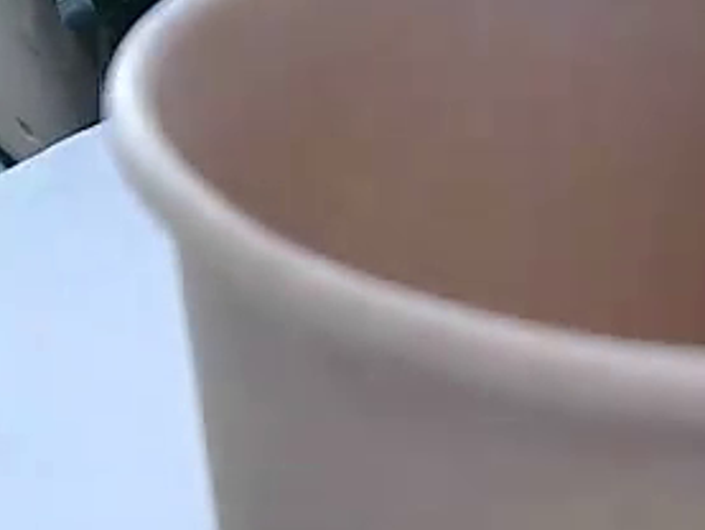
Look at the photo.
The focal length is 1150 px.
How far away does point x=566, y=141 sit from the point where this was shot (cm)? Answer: 11.3 cm
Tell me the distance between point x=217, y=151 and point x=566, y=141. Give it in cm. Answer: 3.7 cm
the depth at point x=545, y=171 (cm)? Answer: 11.4 cm
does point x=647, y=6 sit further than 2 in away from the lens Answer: Yes
